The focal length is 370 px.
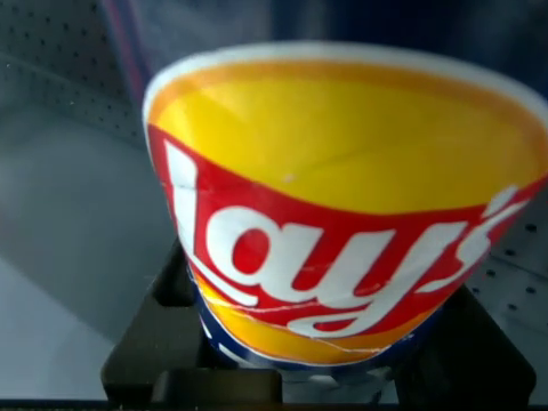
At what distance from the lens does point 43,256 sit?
0.30 m

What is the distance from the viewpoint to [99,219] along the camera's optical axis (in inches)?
13.03

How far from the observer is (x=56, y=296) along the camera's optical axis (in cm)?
27.6

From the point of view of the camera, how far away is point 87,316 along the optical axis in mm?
265

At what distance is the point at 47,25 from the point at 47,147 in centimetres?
12.7

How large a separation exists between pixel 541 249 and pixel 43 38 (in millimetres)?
464

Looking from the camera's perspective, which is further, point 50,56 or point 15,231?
point 50,56

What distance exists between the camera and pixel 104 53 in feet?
1.08

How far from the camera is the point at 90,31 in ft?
1.05

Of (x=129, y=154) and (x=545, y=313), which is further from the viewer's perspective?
(x=129, y=154)

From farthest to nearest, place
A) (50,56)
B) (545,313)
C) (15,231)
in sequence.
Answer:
(50,56)
(15,231)
(545,313)

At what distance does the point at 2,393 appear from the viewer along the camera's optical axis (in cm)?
22.8

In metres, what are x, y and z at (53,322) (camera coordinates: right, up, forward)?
(-0.158, -0.084, 0.261)

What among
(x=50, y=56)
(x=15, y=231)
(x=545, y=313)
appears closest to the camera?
(x=545, y=313)

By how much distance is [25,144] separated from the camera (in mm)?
415

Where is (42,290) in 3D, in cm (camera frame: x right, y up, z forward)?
(-17.7, -6.5, 28.0)

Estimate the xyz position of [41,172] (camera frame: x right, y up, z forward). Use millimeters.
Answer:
(-241, 34, 379)

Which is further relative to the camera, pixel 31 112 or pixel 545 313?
pixel 31 112

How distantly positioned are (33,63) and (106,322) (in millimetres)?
333

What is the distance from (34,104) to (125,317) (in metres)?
0.36

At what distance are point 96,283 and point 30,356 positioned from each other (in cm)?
6.2

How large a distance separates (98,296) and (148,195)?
110 mm

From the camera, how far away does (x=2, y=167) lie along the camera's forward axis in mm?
387
